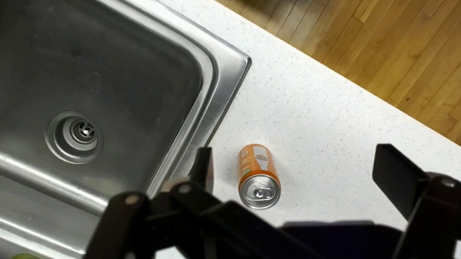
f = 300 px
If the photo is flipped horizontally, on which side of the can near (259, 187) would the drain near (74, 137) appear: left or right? Right
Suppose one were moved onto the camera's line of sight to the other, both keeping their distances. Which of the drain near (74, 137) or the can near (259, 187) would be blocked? The drain
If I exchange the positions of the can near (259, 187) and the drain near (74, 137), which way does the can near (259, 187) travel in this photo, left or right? Left
